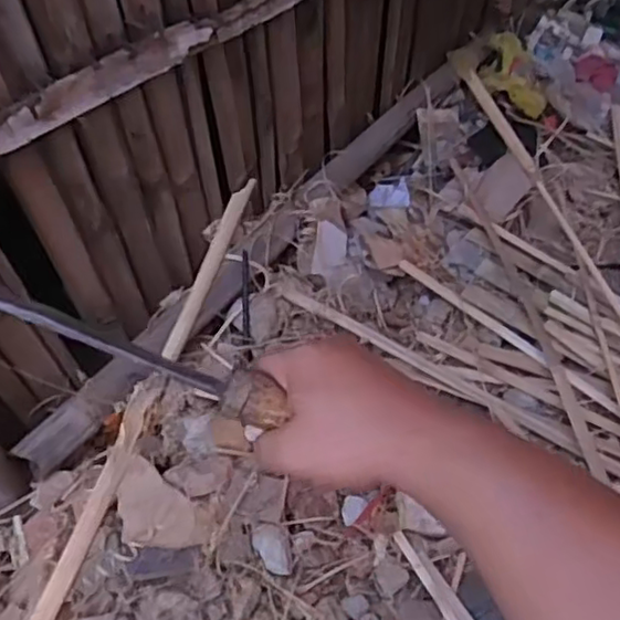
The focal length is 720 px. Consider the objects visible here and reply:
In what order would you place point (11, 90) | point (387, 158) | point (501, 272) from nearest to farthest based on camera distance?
point (11, 90) → point (501, 272) → point (387, 158)

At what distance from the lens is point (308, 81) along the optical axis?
881mm

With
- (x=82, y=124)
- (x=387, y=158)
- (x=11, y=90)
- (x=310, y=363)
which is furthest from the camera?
(x=387, y=158)

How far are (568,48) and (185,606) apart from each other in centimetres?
103.3

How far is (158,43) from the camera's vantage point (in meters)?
0.648

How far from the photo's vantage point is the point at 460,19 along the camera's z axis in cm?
115.6

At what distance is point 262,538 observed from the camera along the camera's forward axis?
72.1 centimetres

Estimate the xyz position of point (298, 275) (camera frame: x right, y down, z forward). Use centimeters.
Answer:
(-1.4, -4.3, 90.9)

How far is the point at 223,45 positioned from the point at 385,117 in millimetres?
387

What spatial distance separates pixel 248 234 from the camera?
0.876m

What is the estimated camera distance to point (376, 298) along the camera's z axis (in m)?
0.923

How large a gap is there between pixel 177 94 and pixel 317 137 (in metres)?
0.275

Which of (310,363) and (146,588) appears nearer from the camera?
(310,363)

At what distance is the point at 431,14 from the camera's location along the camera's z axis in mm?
1060

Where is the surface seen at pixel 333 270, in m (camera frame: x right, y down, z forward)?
(0.030, -0.051, 0.923)

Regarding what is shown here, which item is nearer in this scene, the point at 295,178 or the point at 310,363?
the point at 310,363

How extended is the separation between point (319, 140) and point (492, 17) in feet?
1.536

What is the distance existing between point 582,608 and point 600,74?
3.481ft

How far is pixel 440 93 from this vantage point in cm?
112.5

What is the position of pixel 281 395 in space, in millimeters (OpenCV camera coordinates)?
(-16, 48, 402)

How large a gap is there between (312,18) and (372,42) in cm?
17.7

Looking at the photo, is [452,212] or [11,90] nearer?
[11,90]

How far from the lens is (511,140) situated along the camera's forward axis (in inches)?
37.10
